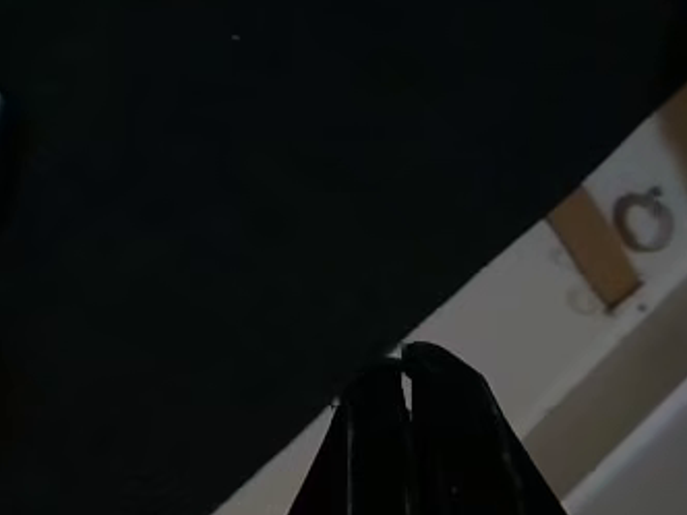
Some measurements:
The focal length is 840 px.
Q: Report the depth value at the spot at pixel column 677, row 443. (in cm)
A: 63.2
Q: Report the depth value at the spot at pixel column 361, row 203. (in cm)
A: 66.2
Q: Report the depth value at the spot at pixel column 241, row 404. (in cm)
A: 67.1
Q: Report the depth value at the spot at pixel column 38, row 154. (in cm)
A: 58.7
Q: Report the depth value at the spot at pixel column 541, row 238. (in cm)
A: 71.4
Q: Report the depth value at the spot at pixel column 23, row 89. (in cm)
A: 57.6
